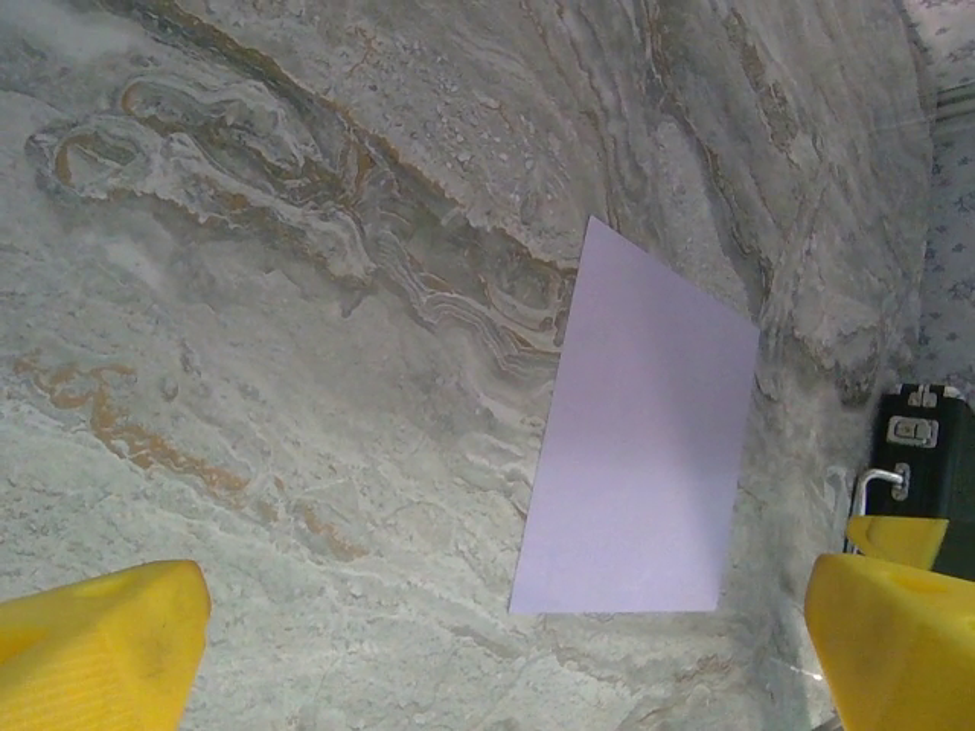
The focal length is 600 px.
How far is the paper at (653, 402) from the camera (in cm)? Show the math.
Actual span: about 19.6 cm
Opposite edges: (612, 611), (679, 276)
Span in the image = sqrt((679 - 612)^2 + (611 - 276)^2) = 342 px
Depth = focal length * actual span / span in the image = 600 * 19.6 / 342 = 34.4 cm
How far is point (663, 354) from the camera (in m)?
0.350
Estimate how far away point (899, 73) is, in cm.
62.2
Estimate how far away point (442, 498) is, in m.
0.247
